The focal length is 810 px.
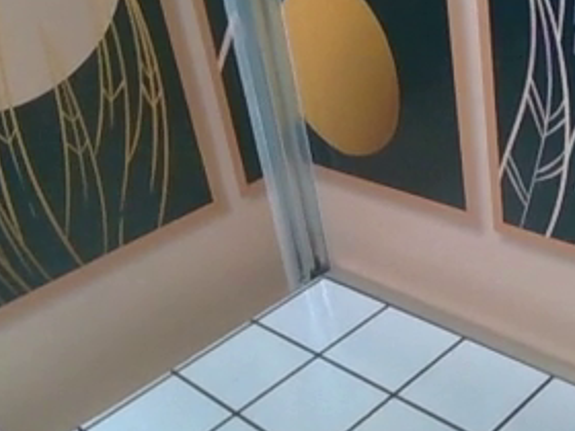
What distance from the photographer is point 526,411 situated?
64.8cm

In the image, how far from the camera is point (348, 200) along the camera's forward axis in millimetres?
876

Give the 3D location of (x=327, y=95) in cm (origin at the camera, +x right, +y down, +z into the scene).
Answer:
(4.2, -12.1, 82.9)

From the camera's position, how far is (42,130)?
74.3 centimetres

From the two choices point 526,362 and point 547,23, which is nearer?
point 547,23

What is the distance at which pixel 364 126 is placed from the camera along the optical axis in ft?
2.633

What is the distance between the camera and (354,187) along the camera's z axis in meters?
0.858

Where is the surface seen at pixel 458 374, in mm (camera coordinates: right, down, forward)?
(154, 142, 708)

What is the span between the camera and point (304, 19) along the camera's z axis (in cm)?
80.5

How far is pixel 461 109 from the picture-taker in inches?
27.24

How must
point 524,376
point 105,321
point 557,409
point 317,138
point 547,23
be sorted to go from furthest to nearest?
point 317,138
point 105,321
point 524,376
point 557,409
point 547,23

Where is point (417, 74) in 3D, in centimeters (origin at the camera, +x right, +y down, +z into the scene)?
(11.6, -12.4, 71.5)

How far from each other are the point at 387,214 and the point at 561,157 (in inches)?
9.53

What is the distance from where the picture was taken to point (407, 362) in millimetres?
739

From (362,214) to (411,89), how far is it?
0.182m

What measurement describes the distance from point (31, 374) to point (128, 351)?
9.5 centimetres

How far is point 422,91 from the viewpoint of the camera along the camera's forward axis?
719 millimetres

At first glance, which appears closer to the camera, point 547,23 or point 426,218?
point 547,23

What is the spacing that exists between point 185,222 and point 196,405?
0.650ft

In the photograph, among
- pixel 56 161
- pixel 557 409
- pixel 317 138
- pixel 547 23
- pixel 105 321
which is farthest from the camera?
pixel 317 138

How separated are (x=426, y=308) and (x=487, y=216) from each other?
13.6 cm

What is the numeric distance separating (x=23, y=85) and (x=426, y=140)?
0.352 m
